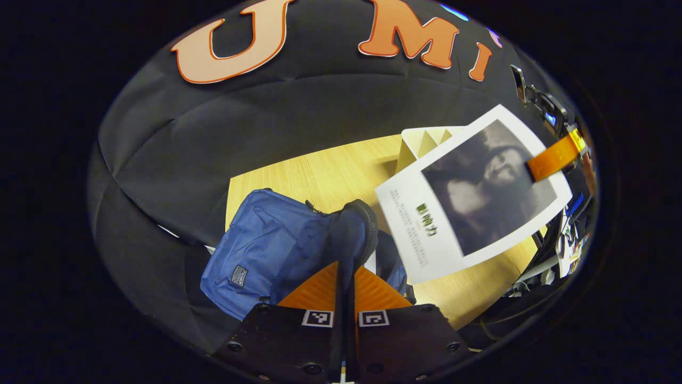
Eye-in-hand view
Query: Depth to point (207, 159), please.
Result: ~42.2 cm
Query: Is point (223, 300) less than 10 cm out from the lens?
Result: No
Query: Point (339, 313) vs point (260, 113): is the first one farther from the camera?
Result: No
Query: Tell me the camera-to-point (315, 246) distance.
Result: ~31.4 cm
